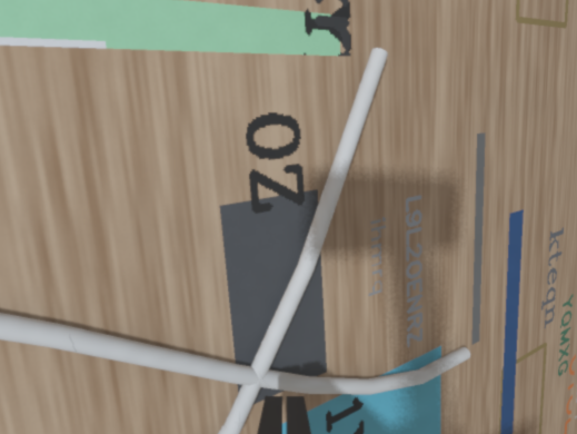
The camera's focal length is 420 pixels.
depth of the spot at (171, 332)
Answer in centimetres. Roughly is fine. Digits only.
11
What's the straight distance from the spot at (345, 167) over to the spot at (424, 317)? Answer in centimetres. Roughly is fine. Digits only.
8
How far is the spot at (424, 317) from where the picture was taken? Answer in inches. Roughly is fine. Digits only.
6
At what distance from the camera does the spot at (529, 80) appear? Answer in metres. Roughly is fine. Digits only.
0.18
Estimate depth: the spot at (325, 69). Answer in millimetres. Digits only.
123
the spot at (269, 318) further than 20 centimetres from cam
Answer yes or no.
No.
